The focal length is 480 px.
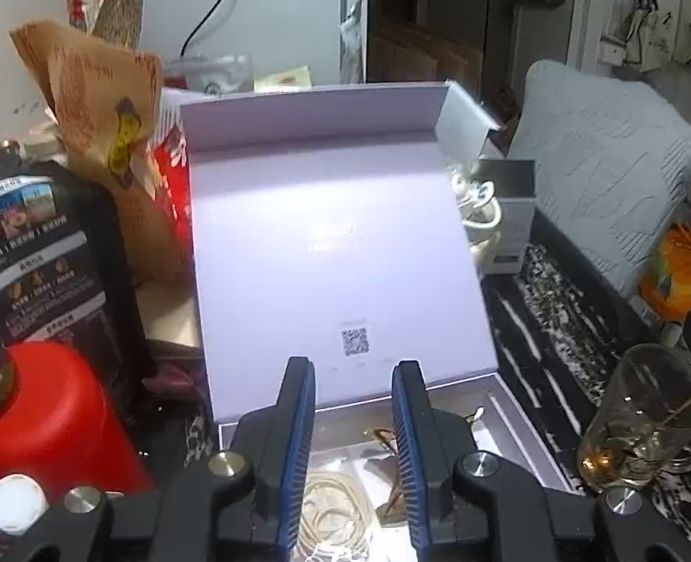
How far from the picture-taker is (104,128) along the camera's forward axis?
0.271 metres

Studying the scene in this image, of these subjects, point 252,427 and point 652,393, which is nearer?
point 252,427

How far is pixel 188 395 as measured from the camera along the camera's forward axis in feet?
1.306

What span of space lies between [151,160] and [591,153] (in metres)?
0.711

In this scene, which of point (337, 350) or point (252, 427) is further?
point (337, 350)

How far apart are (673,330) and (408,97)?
149.5cm

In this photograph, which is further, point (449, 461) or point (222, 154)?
point (222, 154)

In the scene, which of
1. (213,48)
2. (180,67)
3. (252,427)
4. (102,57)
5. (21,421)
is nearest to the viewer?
(252,427)

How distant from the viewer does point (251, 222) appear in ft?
1.213

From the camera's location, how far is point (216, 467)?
77mm

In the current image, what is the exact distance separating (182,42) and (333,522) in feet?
2.902

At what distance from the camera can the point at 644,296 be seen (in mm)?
1342

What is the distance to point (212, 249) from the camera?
359mm

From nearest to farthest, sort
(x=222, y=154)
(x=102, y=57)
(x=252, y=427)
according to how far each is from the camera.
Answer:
(x=252, y=427)
(x=102, y=57)
(x=222, y=154)

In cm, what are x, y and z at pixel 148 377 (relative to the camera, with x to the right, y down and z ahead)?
(-17.1, 8.6, 38.4)

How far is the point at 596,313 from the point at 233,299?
1.361 ft

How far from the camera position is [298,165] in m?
0.390

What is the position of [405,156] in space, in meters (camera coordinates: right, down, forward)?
(0.053, -0.109, 0.407)

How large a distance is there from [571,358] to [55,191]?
48.8 cm

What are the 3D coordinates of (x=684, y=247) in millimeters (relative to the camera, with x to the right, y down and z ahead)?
(1148, -94, 1315)

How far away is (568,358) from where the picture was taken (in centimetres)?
45.6

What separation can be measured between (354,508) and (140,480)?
0.155 m

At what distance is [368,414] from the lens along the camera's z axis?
353 millimetres
